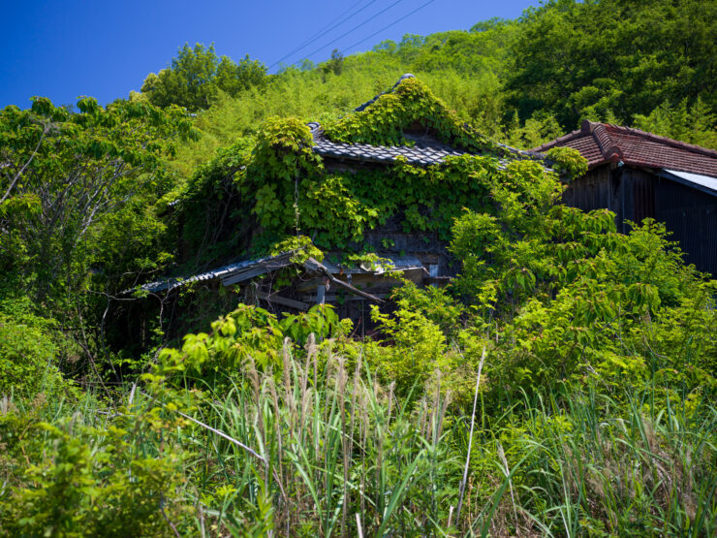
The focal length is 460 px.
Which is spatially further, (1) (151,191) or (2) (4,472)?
(1) (151,191)

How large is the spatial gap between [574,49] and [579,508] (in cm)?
2608

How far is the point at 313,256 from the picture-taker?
7570mm

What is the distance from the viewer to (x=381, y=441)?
2002 mm

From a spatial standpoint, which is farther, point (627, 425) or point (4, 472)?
point (627, 425)

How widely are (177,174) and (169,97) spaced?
2013cm

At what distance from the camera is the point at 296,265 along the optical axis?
7.29 metres

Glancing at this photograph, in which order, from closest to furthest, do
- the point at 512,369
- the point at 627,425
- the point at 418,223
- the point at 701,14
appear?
the point at 627,425 < the point at 512,369 < the point at 418,223 < the point at 701,14

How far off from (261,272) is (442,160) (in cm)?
439

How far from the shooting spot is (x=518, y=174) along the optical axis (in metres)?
7.68

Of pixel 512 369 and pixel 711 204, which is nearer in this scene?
pixel 512 369

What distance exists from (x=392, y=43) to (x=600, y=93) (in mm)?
25526

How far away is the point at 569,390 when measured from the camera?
145 inches

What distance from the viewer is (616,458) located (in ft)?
8.71

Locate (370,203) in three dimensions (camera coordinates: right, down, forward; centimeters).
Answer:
(23, -123, 850)

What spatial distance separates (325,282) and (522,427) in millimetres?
4412

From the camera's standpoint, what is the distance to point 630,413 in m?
2.80

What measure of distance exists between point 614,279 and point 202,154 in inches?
605

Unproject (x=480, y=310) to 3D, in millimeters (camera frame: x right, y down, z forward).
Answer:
(1888, 647, 7094)

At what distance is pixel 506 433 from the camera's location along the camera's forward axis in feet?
10.9

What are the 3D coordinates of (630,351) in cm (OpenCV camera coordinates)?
(251, 76, 422)

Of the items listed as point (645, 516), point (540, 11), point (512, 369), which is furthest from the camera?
point (540, 11)

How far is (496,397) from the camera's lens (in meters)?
3.76
